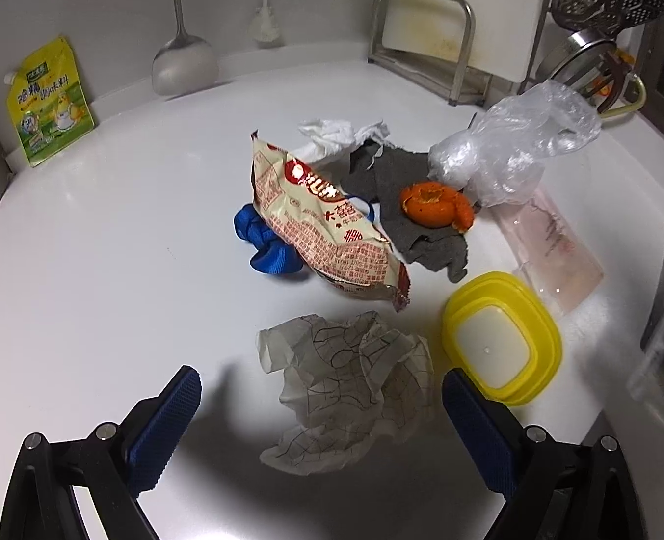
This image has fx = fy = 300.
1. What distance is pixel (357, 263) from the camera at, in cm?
Looks like 13.9 cm.
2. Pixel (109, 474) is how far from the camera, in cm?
About 4.2 cm.
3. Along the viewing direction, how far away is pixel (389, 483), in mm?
107 mm or so.
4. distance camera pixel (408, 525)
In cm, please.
Looks like 9.4 cm.
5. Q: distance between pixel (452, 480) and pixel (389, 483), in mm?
31 mm or so.
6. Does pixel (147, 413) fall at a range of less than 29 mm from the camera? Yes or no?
no
